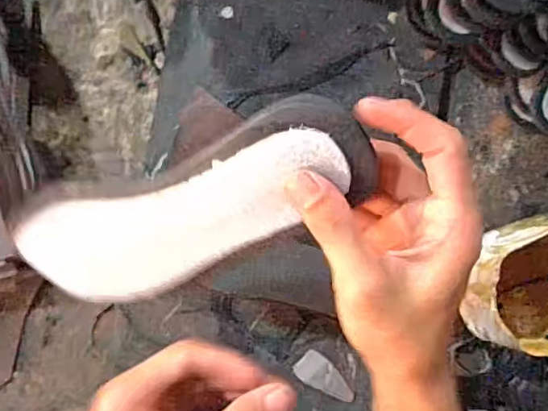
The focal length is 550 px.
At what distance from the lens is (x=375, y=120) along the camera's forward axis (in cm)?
24.7

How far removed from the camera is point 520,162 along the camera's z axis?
23.47 inches

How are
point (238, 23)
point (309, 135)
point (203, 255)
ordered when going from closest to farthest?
point (309, 135) → point (203, 255) → point (238, 23)

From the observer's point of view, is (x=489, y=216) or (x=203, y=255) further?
(x=489, y=216)

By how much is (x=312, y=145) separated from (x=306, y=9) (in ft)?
1.203

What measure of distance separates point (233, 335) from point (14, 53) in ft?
1.133

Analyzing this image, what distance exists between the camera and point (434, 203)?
0.253 m

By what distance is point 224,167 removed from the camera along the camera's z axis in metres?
0.269

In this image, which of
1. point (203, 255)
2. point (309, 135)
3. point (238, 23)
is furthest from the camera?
point (238, 23)

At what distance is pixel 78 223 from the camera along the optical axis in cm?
33.2

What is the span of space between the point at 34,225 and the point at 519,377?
1.678ft

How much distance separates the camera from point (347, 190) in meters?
0.259

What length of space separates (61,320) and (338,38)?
0.400 metres

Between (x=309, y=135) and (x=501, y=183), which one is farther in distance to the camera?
(x=501, y=183)

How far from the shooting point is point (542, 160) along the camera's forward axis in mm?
589

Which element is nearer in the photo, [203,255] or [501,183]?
[203,255]

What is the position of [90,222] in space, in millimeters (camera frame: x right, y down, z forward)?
(-106, 11, 329)

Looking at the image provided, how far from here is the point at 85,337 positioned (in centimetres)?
55.3

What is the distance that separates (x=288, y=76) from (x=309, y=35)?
0.162 feet

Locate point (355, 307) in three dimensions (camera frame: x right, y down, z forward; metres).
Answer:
(0.039, 0.048, 0.253)

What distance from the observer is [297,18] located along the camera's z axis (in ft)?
1.890

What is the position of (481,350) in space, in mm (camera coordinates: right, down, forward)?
(228, 160, 578)

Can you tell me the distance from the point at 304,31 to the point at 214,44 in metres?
0.094
